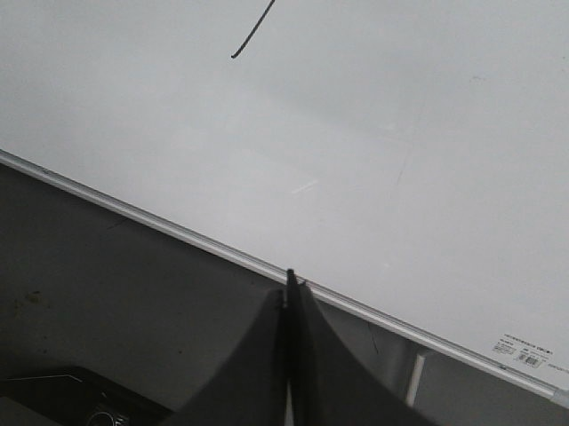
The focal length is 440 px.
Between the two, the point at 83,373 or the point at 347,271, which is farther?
the point at 83,373

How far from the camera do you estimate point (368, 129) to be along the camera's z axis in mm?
364

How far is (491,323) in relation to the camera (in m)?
0.419

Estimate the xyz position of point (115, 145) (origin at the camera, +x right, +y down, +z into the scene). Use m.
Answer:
(-0.170, -0.059, 0.449)

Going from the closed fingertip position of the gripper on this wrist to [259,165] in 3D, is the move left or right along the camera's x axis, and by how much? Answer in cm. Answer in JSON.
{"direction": "left", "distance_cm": 2.4}

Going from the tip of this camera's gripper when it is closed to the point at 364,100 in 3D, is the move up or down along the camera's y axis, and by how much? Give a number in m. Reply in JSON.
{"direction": "up", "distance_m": 0.114}

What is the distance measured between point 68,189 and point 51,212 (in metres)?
0.805

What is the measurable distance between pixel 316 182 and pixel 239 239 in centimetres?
11.3

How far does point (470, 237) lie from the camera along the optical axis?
1.255 feet

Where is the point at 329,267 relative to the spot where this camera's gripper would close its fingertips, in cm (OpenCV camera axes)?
(4.5, 3.4, 32.9)

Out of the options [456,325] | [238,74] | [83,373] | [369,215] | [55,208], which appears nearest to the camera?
[238,74]

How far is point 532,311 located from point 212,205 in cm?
31.7

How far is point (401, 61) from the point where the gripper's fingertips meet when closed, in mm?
270

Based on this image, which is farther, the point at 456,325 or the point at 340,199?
the point at 456,325

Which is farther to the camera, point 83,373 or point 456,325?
point 83,373

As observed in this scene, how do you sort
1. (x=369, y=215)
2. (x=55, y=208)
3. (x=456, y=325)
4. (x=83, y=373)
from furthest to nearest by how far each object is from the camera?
(x=55, y=208) → (x=83, y=373) → (x=456, y=325) → (x=369, y=215)

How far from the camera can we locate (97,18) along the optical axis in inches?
15.23

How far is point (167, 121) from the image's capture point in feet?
1.373

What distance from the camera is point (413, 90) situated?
1.111 ft

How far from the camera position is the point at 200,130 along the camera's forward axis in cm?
41.4

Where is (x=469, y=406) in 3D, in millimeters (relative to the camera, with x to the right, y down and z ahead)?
(436, 475, 1025)

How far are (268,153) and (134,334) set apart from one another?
85.7 cm

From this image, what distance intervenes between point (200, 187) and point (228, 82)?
0.116m

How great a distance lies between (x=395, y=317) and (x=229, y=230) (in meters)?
0.193

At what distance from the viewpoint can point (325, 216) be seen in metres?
0.418

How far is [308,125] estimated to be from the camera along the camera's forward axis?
379 mm

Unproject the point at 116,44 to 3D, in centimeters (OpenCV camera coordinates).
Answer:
(-14.8, -14.2, 39.5)
